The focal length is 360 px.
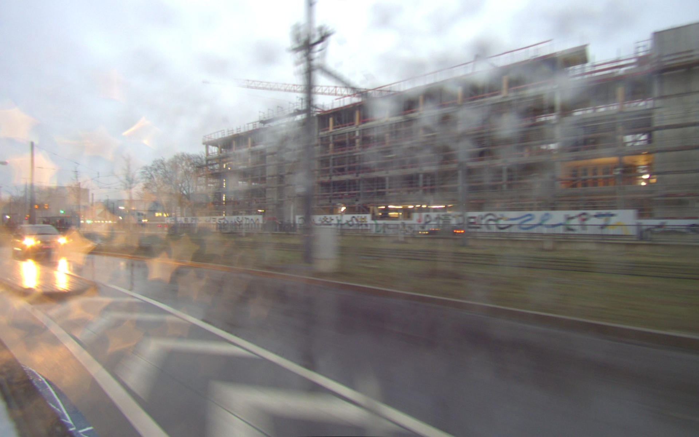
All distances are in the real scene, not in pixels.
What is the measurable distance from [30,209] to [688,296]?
49.7m

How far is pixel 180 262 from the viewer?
13.2 m

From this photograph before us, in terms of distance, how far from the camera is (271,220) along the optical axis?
6850 centimetres

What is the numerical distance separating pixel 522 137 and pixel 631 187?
12817mm

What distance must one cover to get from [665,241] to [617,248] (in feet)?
20.8

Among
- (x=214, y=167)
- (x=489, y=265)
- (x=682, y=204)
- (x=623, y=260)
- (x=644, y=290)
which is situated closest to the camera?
(x=644, y=290)

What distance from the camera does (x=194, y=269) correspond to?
1240cm

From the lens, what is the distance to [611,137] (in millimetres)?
40091

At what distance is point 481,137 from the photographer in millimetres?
44805

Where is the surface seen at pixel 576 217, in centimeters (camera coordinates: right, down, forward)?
(2042, 2, 3184)

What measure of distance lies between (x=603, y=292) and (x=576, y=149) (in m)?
46.0

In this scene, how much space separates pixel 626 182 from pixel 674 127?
401 inches

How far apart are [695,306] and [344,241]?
81.9ft

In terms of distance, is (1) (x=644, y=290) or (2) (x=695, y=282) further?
(2) (x=695, y=282)

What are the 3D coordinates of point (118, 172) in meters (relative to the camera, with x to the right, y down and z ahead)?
(-13.38, -2.58, 21.55)

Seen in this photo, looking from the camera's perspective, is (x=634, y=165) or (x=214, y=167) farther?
(x=214, y=167)

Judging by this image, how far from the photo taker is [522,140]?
1829 inches

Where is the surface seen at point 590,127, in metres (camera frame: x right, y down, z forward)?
(27.09, -9.60, 39.91)

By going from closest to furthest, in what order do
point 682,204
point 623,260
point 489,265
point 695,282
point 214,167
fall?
point 695,282 < point 489,265 < point 623,260 < point 682,204 < point 214,167

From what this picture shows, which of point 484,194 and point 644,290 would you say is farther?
point 484,194

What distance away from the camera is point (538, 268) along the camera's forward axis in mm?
12379

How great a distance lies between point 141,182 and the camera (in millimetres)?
22818

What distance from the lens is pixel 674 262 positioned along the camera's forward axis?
14358mm
